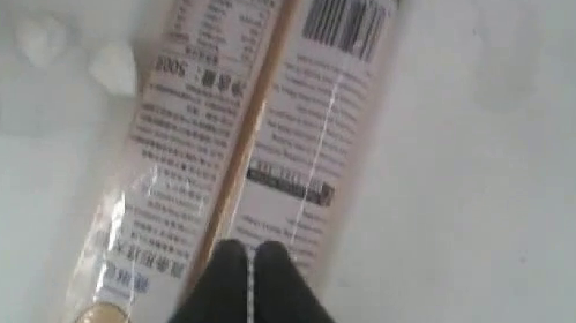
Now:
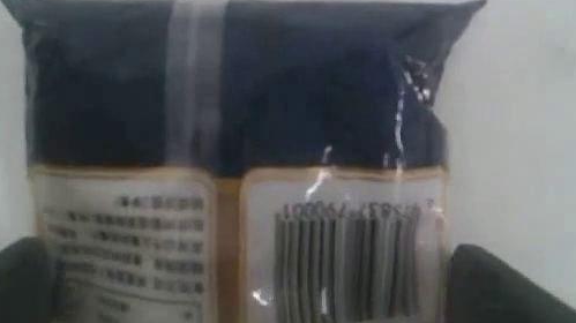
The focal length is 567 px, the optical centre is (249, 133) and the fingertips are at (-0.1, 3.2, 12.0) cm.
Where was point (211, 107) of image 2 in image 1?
out of view
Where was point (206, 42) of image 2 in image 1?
out of view
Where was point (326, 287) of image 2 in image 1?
[332, 26]
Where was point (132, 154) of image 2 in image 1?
out of view
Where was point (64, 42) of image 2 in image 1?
out of view
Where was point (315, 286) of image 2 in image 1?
[328, 23]
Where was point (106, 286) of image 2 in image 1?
out of view
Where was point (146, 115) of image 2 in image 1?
out of view
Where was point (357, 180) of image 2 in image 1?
out of view
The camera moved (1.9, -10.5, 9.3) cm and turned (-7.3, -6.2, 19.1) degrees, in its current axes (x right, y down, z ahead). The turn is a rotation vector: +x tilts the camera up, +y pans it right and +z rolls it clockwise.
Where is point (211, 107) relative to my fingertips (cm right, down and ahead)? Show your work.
Match in image 1: out of view, so can't triangulate
Estimated depth ≈ 10.4 cm
Right of the camera = (x - centre x) · depth / focal length = (211 - 249) · 10.4 / 567 = -0.7 cm
Down from the camera = (y - centre y) · depth / focal length = (107 - 133) · 10.4 / 567 = -0.5 cm
From the fingertips = (right, down, depth) - fingertips = (-0.7, -0.5, 10.4) - (-0.1, 3.2, 12.0) = (-0.6, -3.7, -1.6) cm
Between the fingers? no
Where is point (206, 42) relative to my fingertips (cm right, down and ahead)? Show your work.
Match in image 1: out of view, so can't triangulate
Estimated depth ≈ 10.5 cm
Right of the camera = (x - centre x) · depth / focal length = (206 - 249) · 10.5 / 567 = -0.8 cm
Down from the camera = (y - centre y) · depth / focal length = (42 - 133) · 10.5 / 567 = -1.7 cm
From the fingertips = (right, down, depth) - fingertips = (-0.8, -1.7, 10.5) - (-0.1, 3.2, 12.0) = (-0.7, -4.9, -1.5) cm
Between the fingers? no
